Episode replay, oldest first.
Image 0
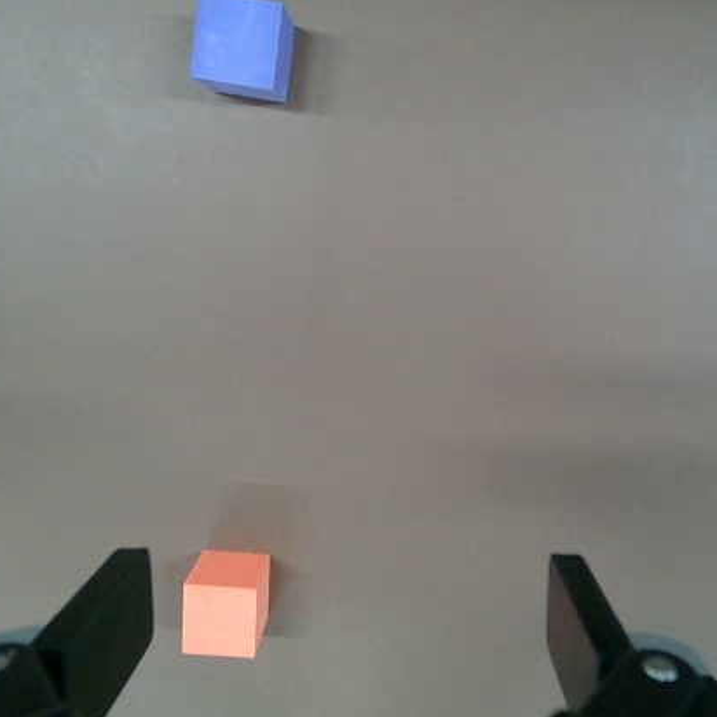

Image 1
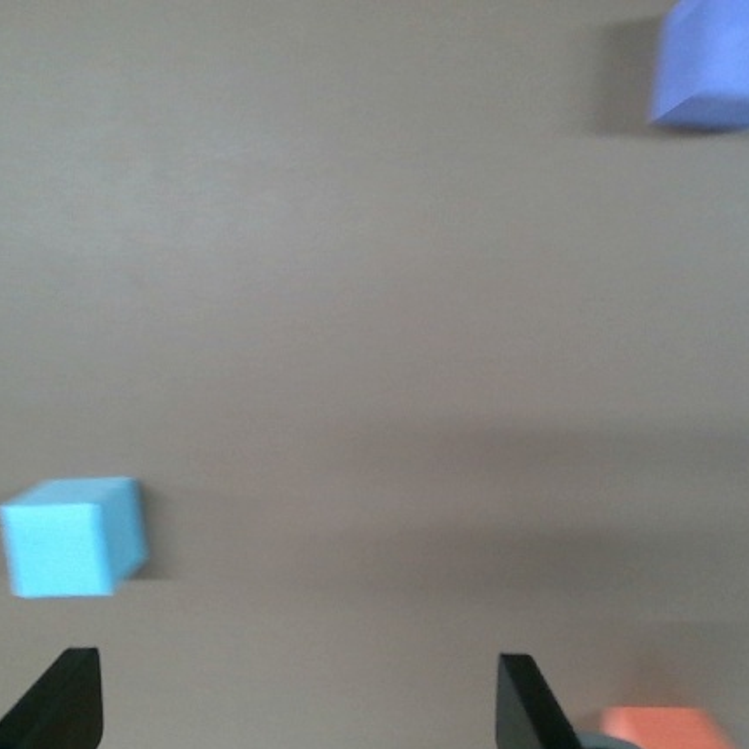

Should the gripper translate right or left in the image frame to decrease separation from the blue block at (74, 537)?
left
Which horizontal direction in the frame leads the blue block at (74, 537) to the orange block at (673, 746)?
right
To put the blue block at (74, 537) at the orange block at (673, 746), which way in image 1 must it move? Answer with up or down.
down
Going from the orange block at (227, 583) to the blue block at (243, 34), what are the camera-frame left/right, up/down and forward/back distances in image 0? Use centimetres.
right: 3.2 centimetres, then up: 41.7 centimetres, then back: 8.1 centimetres
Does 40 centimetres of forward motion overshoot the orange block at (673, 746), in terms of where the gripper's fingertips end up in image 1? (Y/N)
Y
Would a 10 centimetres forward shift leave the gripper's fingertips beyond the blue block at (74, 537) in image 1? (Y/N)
N
